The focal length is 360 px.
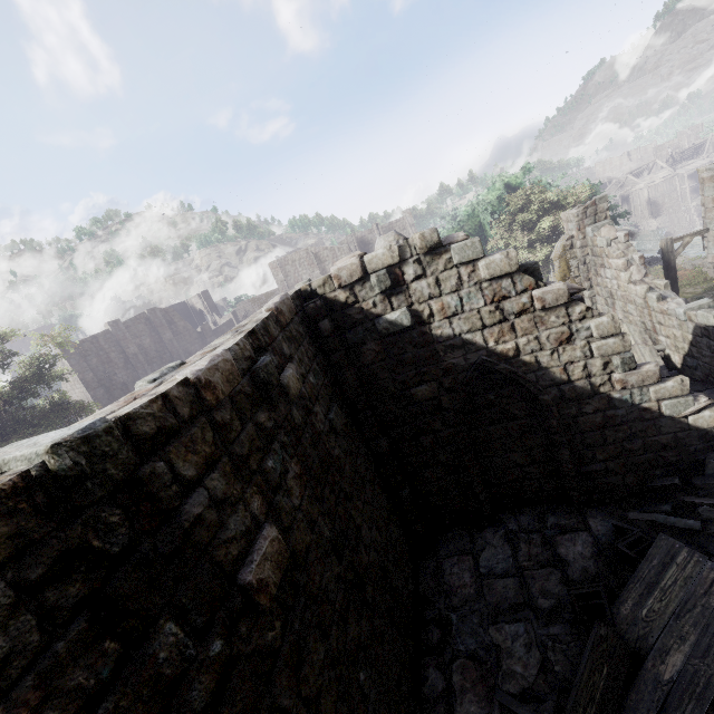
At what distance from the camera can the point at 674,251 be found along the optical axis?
13727 millimetres

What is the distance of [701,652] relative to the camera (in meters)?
4.85

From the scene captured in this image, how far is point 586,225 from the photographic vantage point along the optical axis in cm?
1453

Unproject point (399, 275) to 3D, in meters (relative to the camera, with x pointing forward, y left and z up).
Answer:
(6.86, -0.82, 1.57)

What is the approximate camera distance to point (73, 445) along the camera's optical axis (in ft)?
6.07

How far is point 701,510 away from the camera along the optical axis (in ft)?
22.5

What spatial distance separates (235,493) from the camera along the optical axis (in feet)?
10.2

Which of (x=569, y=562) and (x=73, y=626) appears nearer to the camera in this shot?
(x=73, y=626)

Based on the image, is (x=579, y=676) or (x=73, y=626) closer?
(x=73, y=626)

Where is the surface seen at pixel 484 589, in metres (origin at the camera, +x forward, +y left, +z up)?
(7.32, -2.62, -4.77)

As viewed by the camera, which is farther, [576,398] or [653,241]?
[653,241]

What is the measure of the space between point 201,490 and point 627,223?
90658 millimetres

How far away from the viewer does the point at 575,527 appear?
7809 mm

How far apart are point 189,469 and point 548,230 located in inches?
1202

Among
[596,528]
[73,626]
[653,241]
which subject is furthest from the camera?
[653,241]

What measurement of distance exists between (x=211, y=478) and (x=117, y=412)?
0.87 m

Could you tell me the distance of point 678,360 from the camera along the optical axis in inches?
451

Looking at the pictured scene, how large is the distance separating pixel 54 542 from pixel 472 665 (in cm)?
730

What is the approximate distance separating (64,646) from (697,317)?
13801 millimetres

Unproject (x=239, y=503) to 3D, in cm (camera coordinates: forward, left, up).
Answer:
(311, 103, -128)

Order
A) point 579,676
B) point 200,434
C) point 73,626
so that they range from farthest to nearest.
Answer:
point 579,676 > point 200,434 > point 73,626

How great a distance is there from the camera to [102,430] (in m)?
2.02

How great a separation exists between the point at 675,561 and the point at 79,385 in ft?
152
